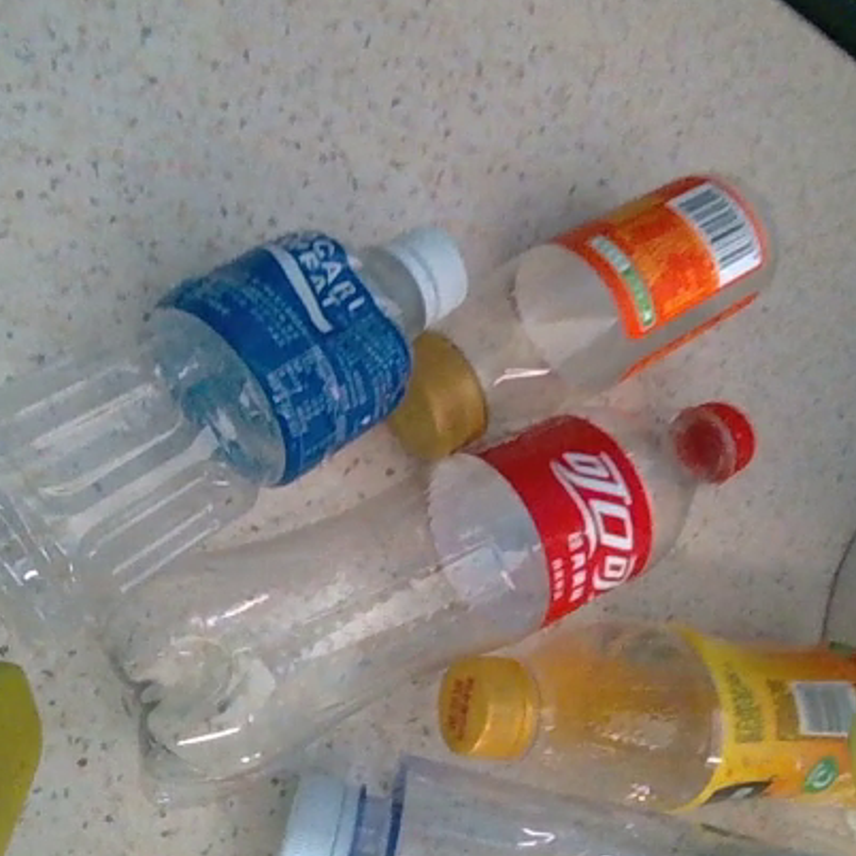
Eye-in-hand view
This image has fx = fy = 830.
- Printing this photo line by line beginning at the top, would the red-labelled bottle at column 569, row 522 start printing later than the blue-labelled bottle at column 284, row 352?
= yes
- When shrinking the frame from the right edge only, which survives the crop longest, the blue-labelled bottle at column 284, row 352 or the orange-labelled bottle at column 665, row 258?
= the blue-labelled bottle
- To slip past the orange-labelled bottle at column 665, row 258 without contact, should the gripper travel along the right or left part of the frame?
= left
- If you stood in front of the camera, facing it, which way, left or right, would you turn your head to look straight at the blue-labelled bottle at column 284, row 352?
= right
